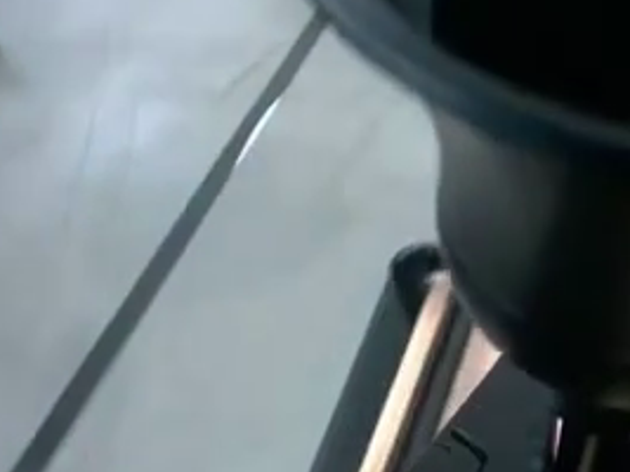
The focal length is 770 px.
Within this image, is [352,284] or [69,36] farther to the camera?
[69,36]

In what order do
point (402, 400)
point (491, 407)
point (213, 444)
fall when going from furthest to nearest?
point (213, 444)
point (402, 400)
point (491, 407)

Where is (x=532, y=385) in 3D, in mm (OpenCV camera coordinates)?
(24, 17, 84)

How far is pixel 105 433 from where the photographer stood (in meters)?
1.722

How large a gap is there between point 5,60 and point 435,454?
10.128 feet

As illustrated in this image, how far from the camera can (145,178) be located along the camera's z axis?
7.325 feet

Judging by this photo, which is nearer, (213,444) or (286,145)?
(213,444)

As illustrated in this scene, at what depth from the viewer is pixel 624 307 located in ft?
0.189

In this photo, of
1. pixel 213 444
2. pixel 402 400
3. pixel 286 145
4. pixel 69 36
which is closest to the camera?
pixel 402 400

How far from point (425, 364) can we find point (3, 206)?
2.051 meters

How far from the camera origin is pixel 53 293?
2.055 metres

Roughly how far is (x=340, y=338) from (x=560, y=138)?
5.330 feet

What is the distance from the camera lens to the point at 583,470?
87 mm

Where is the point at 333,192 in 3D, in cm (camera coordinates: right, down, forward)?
(5.5, -10.9, 194.5)

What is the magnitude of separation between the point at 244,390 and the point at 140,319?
362 millimetres

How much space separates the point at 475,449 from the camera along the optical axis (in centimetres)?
6.9

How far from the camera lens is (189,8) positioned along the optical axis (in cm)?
277.0

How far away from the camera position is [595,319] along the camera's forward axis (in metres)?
0.060

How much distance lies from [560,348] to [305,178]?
1.957 m

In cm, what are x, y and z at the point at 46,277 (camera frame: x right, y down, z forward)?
(-64.8, 10.3, 210.4)

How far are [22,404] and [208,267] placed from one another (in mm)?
485

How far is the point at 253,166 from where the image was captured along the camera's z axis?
6.951 feet

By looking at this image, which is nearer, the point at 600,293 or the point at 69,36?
the point at 600,293
